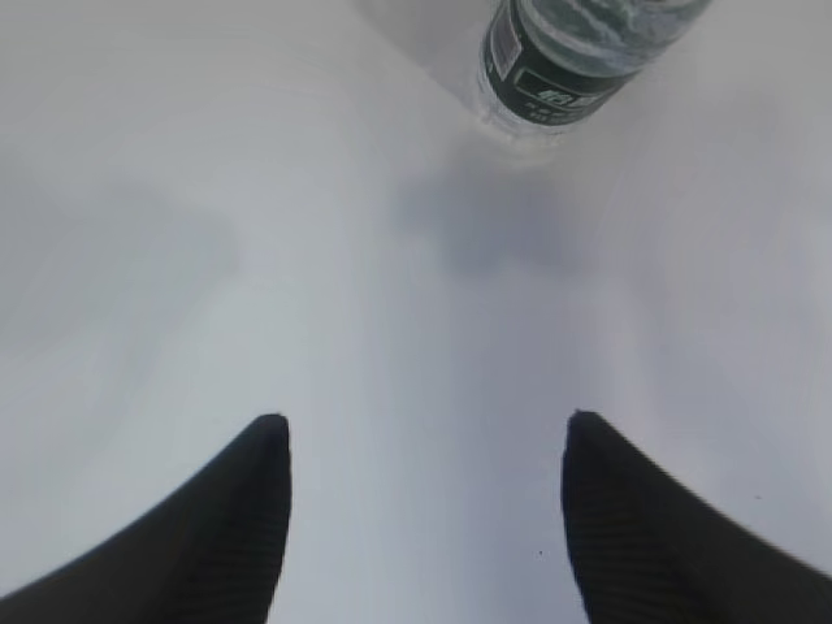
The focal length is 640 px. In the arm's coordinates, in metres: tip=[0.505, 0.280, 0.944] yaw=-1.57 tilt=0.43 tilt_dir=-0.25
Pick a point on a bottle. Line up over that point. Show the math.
Bottle: pixel (572, 53)
Where the gripper would land: (380, 381)
Offset right in the image ≈ 0.054 m
Offset up in the image ≈ 0.110 m
Image right, in the arm's axes = (cos(yaw), sin(yaw)) = (cos(-1.57), sin(-1.57)) = (0.001, -1.000)
Image up, in the arm's axes = (-sin(yaw), cos(yaw)) = (1.000, 0.001)
Move = offset right × image right + offset up × image up = 0.054 × (0.001, -1.000) + 0.110 × (1.000, 0.001) = (0.110, -0.054) m
Target = tip + move = (0.505, 0.280) + (0.110, -0.054) = (0.615, 0.226) m
Length of the move = √(0.110² + (-0.054)²) = 0.123 m
Lined up before moving (within 0.02 m)? 0.123 ≥ 0.02, so no
